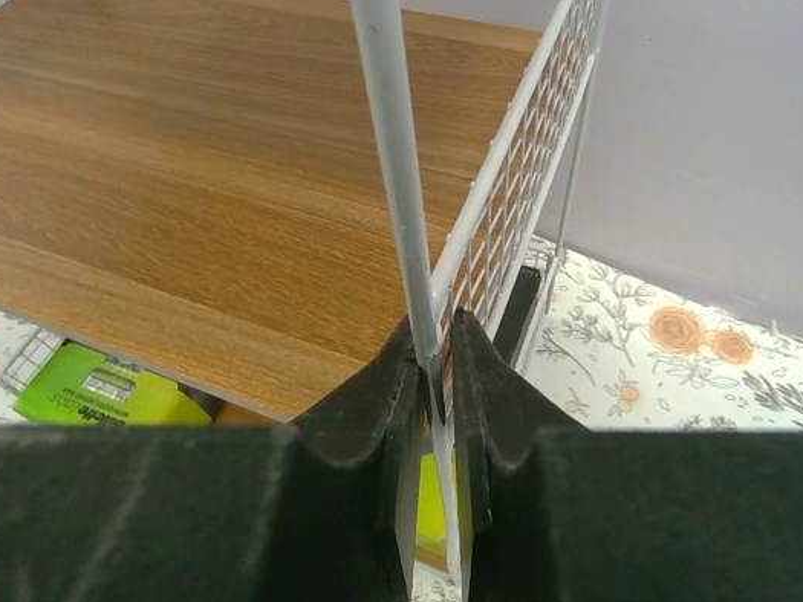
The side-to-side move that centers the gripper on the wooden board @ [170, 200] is 98 mm to the left.
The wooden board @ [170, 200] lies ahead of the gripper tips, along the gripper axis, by 70 mm.
